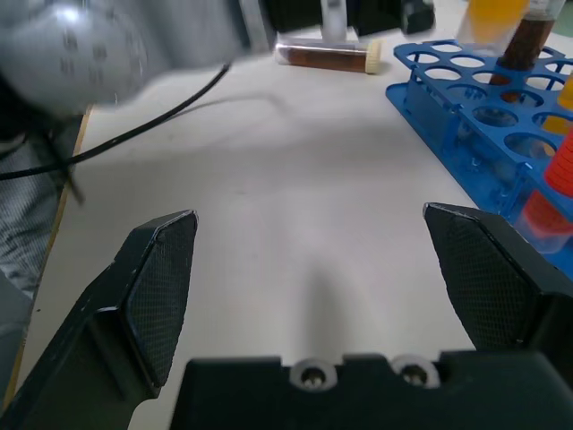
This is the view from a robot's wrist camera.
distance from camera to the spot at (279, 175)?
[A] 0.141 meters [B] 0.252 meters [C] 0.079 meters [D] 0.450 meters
[B] 0.252 meters
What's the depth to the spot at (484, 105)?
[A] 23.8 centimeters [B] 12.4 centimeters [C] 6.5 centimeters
[A] 23.8 centimeters
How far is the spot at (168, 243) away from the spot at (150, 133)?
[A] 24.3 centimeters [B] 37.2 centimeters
[A] 24.3 centimeters
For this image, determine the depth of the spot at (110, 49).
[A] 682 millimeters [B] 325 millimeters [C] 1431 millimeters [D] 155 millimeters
[D] 155 millimeters
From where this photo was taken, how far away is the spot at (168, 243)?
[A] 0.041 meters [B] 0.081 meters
[B] 0.081 meters
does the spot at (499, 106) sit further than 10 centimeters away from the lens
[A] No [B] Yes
[B] Yes
